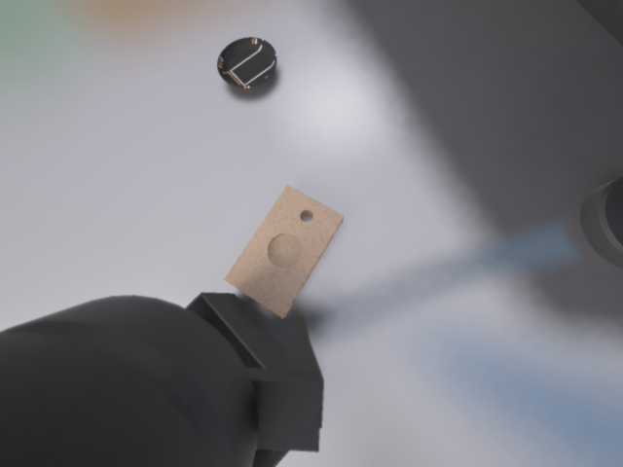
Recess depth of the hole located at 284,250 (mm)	5 mm
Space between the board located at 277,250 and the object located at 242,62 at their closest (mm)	134 mm
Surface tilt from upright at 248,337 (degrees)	0 deg
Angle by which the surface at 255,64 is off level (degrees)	0 deg
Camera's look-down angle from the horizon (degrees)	76 deg
